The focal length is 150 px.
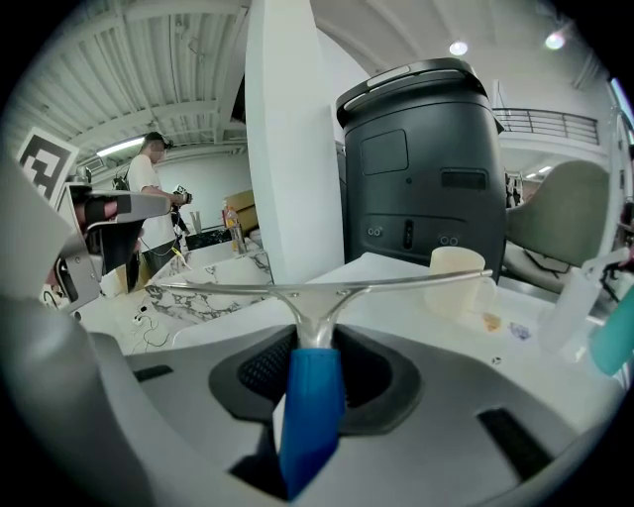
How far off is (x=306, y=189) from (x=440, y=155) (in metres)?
0.371

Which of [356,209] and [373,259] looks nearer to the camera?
[373,259]

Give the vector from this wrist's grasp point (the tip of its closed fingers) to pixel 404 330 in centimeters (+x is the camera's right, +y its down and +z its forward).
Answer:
(13.4, 6.1, 7.7)

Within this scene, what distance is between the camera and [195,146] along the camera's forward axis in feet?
7.621

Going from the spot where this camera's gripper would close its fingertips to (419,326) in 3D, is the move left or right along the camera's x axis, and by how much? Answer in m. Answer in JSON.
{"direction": "right", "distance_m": 0.160}

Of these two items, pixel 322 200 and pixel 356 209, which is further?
pixel 356 209

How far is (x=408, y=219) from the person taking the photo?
1.277ft

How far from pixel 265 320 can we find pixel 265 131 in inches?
16.71

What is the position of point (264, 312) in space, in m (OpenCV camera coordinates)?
(-0.087, 0.104, 0.235)

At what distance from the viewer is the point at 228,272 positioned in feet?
1.557

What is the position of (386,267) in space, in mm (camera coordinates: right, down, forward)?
(170, 41, 341)

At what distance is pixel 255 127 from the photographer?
35.7 centimetres

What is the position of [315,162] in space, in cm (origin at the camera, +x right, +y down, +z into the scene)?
(-0.3, -26.3, 40.7)

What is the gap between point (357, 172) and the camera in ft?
1.579

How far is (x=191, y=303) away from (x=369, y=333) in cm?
58.3

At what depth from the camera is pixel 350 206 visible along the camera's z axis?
0.551 m

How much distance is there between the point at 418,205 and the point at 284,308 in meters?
0.419

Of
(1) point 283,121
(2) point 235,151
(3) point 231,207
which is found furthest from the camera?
(2) point 235,151

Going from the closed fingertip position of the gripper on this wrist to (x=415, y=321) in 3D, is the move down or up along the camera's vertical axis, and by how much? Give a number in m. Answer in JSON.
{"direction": "down", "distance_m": 0.055}

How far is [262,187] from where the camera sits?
1.367ft

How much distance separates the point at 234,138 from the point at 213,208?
1.655m

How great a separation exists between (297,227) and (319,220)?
0.079 m

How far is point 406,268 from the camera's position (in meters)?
0.311

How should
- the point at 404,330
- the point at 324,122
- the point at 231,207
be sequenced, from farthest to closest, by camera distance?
the point at 231,207 → the point at 324,122 → the point at 404,330

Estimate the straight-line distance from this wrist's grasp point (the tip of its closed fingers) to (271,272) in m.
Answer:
0.487

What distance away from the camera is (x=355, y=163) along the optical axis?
47.6cm
